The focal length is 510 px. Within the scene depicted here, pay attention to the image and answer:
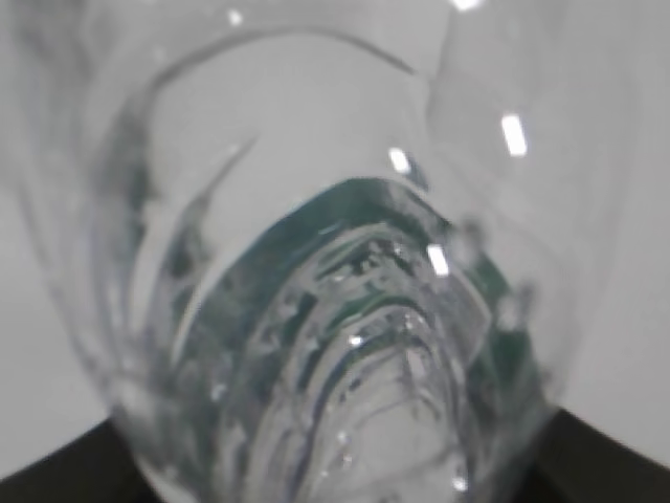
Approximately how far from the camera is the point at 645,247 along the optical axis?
41.8cm

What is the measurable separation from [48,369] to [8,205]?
0.092 meters

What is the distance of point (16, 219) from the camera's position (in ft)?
0.871

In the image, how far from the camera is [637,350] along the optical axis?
41.4 cm

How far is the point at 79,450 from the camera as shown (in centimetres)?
7.1

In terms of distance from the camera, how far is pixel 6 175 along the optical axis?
10.45 inches

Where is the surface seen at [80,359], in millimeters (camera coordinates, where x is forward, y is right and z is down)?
(297, -147, 73)

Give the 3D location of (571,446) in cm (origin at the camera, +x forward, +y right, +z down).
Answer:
(7.0, 3.2, 2.9)

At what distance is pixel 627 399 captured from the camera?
0.411 metres

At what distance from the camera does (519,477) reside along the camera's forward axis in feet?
0.234

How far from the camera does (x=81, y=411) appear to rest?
11.88 inches

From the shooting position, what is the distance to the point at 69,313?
0.290 m

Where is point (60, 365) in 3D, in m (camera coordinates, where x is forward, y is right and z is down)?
(0.289, -0.155, 0.074)
